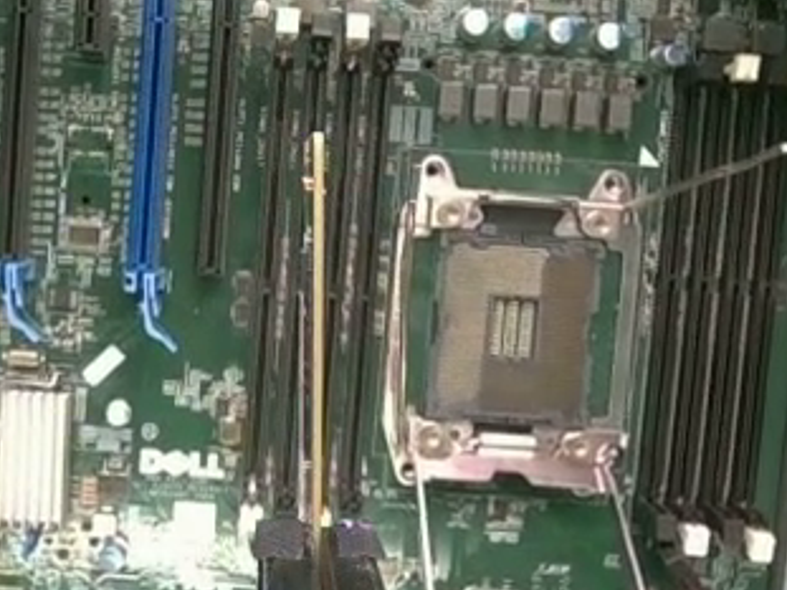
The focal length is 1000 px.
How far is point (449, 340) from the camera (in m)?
0.312
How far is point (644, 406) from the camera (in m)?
0.315
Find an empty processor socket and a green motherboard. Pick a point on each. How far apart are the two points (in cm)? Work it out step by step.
Empty processor socket: pixel (509, 322), depth: about 31.2 cm
Green motherboard: pixel (82, 360), depth: about 31.3 cm
Gap across the image: about 13.4 cm
Depth gap = 31.3 - 31.2 = 0.1 cm
Distance = sqrt(gap across the image^2 + depth gap^2) = sqrt(13.4^2 + 0.1^2) = 13.4 cm
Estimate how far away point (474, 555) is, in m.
0.318
